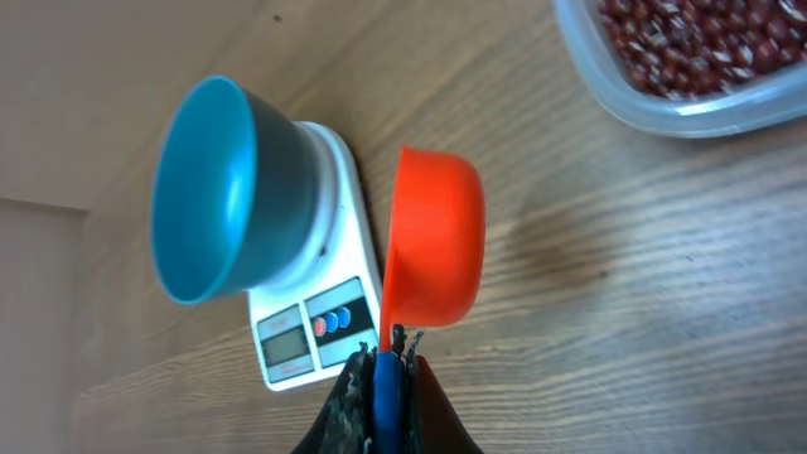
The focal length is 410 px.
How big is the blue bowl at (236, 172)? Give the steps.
Real span ≈ 13.3 cm
Edge pixels: (214, 296), (254, 97)
Span in the image = √((254 - 214)² + (296 - 97)²) = 203 px
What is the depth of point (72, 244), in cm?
92.1
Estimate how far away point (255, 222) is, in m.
0.252
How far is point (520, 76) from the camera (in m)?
0.257
